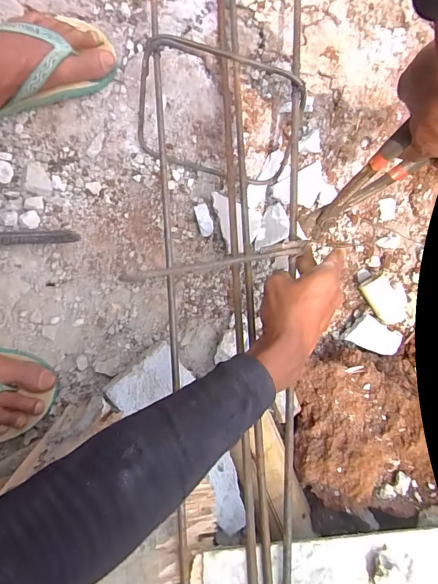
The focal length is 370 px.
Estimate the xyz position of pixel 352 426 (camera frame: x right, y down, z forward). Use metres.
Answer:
(0.159, 0.160, 0.442)

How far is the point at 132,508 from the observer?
0.238 meters

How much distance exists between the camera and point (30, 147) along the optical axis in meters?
0.489

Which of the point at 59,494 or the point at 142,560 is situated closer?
the point at 59,494

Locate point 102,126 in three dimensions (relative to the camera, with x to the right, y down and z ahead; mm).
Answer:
(-154, -220, 493)

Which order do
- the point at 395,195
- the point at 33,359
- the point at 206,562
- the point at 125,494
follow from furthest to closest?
the point at 395,195 > the point at 33,359 > the point at 206,562 > the point at 125,494

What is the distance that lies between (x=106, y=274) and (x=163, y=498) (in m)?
0.306

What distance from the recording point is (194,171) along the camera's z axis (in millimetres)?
503

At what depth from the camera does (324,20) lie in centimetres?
51.0

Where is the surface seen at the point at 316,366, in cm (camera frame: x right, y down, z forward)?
(12.4, 9.4, 47.0)

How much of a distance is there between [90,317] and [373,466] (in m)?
0.382

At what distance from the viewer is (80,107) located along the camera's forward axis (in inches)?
19.37

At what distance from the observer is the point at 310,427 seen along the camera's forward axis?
465mm

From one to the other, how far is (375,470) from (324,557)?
113 mm

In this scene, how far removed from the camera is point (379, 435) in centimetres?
44.5

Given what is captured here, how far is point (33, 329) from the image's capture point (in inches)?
17.65

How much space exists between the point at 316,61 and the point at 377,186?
26.0 cm

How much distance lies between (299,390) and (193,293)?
18.9 cm

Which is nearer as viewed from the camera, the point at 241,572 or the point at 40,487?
the point at 40,487

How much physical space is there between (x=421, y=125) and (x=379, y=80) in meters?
0.334

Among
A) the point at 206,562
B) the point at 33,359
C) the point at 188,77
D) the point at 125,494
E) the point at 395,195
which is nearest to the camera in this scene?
the point at 125,494

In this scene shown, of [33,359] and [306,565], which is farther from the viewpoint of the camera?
[33,359]

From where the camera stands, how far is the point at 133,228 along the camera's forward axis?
49.8 cm
